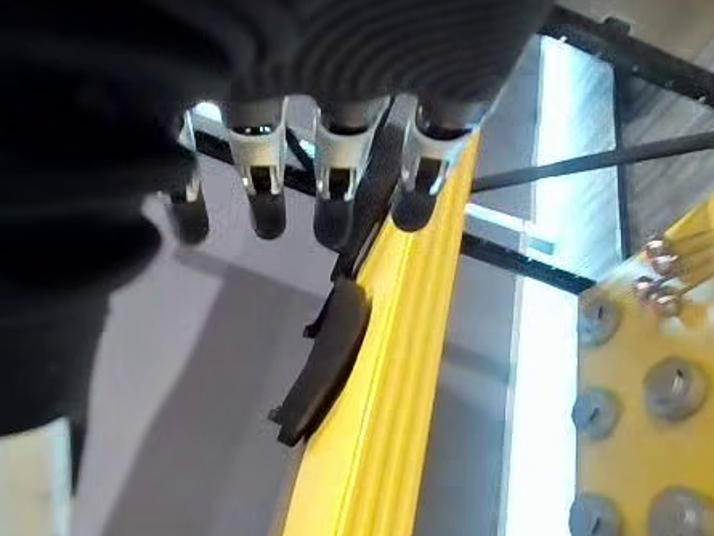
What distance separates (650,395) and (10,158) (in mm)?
770

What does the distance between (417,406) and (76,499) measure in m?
0.73

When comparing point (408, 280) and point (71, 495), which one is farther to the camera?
point (408, 280)

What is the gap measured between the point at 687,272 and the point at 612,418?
0.21 m

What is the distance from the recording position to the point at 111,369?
939mm

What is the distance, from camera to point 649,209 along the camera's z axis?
1.07m

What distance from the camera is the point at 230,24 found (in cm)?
6.4

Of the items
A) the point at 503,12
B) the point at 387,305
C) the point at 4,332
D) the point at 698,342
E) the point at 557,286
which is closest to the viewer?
the point at 4,332

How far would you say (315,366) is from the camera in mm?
514

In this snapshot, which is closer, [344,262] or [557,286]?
[344,262]

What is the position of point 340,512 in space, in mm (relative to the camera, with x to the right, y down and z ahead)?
(-10, 170, 337)

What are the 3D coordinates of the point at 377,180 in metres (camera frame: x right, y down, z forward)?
(0.022, -0.101, 0.621)

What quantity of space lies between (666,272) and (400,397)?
541 mm

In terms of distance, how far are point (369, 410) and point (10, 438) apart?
12.96 inches

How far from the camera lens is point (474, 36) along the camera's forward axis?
89 mm

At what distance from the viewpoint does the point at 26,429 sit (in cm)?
6.8

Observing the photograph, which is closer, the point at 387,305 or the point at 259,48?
the point at 259,48

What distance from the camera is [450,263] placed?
47.7cm

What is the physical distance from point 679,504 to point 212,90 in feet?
2.20

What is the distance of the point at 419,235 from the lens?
1.562 ft

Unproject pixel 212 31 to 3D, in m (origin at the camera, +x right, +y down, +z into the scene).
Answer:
(-0.017, -0.028, 0.063)

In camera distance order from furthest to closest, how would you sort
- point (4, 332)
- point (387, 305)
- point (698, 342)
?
1. point (698, 342)
2. point (387, 305)
3. point (4, 332)

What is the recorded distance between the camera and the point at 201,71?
0.06 meters
